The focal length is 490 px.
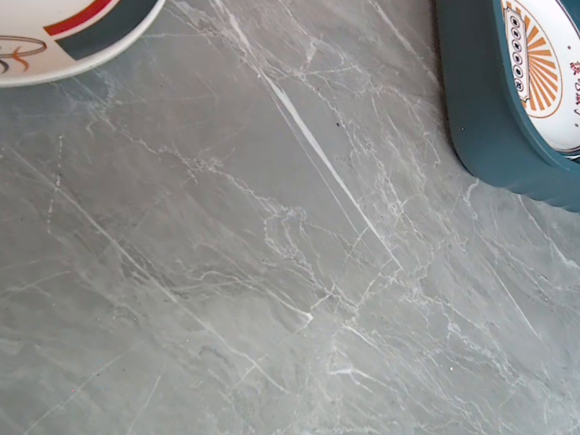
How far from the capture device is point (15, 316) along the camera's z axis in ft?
0.67

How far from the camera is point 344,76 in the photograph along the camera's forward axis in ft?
1.02

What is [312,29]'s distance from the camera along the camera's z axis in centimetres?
31.2

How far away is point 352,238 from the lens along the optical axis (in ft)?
0.92

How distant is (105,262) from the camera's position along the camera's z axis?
221 mm

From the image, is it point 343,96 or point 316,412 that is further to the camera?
point 343,96

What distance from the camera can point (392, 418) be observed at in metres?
0.26

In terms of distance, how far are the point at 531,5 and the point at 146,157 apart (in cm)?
36.7

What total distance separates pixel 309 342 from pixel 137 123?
5.10 inches

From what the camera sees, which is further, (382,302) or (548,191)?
(548,191)

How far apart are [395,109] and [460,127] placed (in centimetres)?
4.7

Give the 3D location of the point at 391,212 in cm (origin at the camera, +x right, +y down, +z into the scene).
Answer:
(6.5, -0.3, 29.7)

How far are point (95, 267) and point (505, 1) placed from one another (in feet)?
1.25

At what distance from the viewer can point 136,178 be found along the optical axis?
0.24m

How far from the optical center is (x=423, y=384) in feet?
0.89

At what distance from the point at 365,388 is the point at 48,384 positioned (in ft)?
0.47

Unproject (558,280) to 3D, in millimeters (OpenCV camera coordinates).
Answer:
(213, 47, 353)

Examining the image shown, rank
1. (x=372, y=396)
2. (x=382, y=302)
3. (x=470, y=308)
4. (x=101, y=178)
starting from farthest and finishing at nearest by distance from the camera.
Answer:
(x=470, y=308) → (x=382, y=302) → (x=372, y=396) → (x=101, y=178)

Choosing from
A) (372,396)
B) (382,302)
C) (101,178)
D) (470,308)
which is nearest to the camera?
(101,178)

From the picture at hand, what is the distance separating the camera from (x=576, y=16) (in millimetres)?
460

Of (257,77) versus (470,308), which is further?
(470,308)

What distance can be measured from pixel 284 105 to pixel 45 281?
0.477 ft

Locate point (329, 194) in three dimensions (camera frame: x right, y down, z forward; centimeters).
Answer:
(2.4, -1.3, 28.1)
